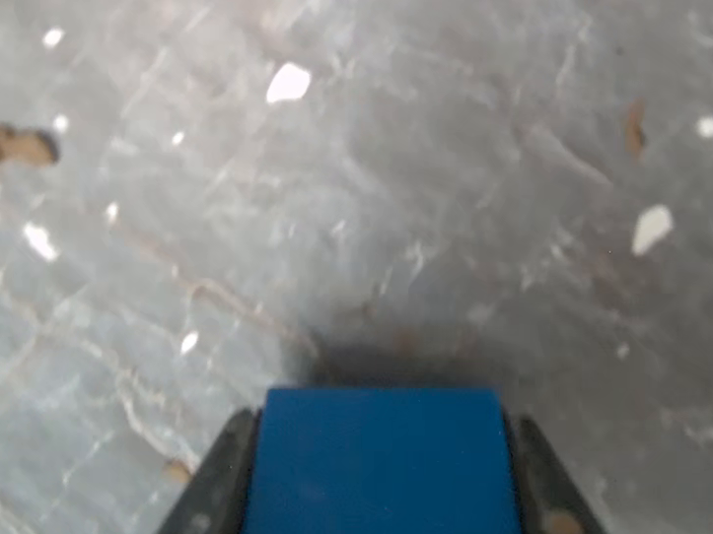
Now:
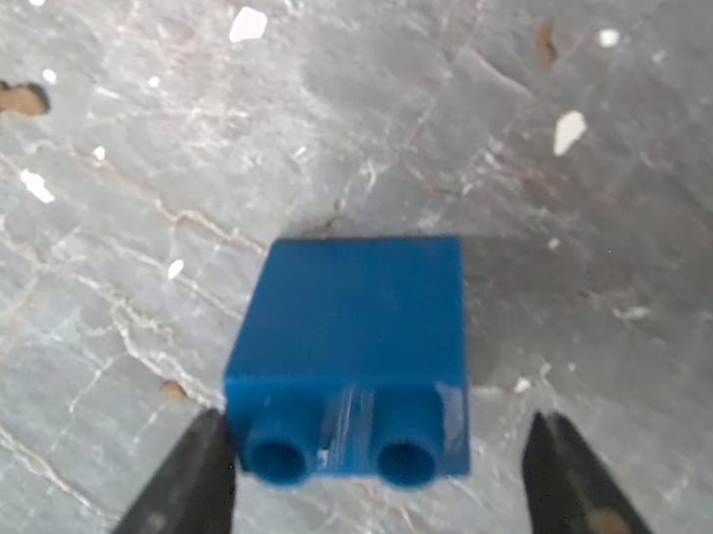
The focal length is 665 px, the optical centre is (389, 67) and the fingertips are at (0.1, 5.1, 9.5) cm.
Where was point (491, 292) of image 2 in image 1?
[545, 398]
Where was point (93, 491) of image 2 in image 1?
out of view
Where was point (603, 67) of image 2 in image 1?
[699, 160]
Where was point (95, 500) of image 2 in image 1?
out of view
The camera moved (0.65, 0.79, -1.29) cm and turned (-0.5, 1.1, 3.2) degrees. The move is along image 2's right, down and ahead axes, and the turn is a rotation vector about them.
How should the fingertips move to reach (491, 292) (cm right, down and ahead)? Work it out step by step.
Match in image 1: (545, 398)
Lens distortion: small
Without the rotation = (545, 398) rotated by (0.5, -1.1, -3.2) degrees = (549, 381)
Parallax in y = 381 - 292 = 89 px
Pixels from centre = 381 - 67 = 314 px
Depth = (focal length * move down - pixels from centre * move ahead) / parallax = (665 * 0.79 - 314 * (-1.29)) / 89 = (525.35 - (-405.06)) / 89 = 930.41 / 89 = 10.5 cm
Right of the camera ~ 1.6 cm
Down from the camera ~ 3.3 cm
Offset = (right, down, depth) - fingertips = (1.6, 3.3, 10.5) - (0.1, 5.1, 9.5) = (1.5, -1.8, 1.0) cm
Between the fingers? no
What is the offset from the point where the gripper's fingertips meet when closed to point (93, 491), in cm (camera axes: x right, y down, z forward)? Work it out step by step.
Match in image 1: out of view, so can't triangulate
Estimated depth ~ 13.8 cm
Right of the camera ~ -6.1 cm
Down from the camera ~ 8.2 cm
Offset = (right, down, depth) - fingertips = (-6.1, 8.2, 13.8) - (0.1, 5.1, 9.5) = (-6.2, 3.1, 4.3) cm
Between the fingers? no
